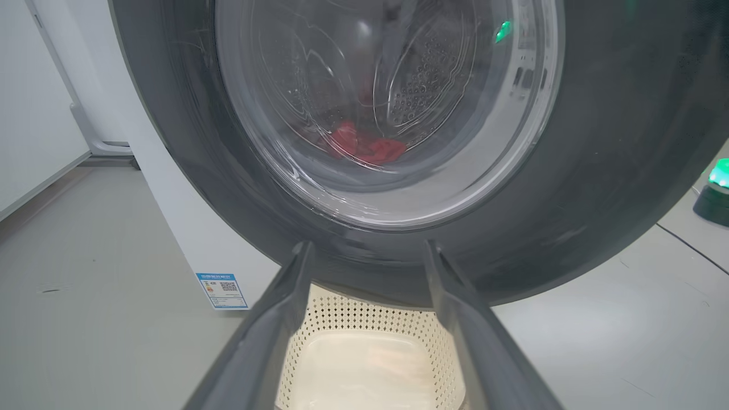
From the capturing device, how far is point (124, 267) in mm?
568

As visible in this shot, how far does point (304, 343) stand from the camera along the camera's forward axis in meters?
0.463

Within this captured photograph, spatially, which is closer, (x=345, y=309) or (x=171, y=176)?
(x=171, y=176)

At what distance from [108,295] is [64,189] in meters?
0.481

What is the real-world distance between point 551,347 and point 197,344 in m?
0.619

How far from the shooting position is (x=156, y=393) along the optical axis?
40.0cm

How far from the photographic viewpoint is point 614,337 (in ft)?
1.653

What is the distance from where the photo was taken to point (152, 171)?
11.76 inches

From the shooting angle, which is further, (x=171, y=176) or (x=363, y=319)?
(x=363, y=319)

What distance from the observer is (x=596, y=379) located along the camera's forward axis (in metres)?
0.444

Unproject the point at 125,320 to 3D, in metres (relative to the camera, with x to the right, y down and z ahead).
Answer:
(-0.441, 0.219, 0.483)

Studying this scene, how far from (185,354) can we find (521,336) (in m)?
0.585

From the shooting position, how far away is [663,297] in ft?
1.896

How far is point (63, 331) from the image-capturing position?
456 millimetres

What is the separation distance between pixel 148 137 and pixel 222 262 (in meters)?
0.211

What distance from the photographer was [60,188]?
754mm

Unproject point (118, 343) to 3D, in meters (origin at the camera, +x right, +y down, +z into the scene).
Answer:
(-0.428, 0.245, 0.452)

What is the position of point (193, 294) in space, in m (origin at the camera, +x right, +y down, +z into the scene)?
(-0.340, 0.183, 0.532)

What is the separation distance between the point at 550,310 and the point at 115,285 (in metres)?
0.876

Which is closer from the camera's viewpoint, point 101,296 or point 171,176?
point 171,176

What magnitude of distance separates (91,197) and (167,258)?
0.375 meters
